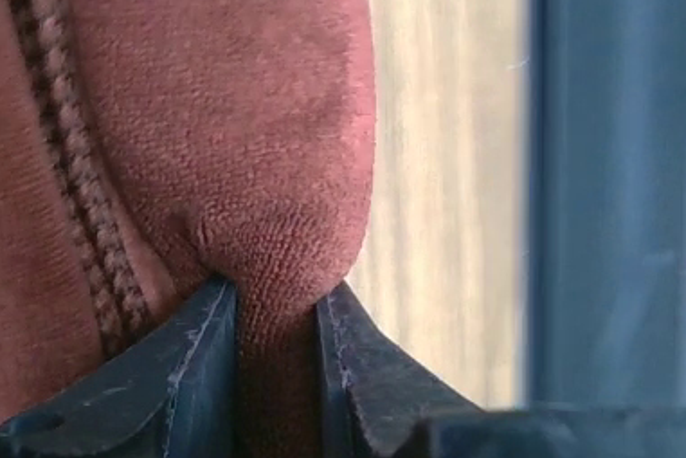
Is the separation between the rust-brown towel at 211,38 and the tool tip below 10 cm?
yep

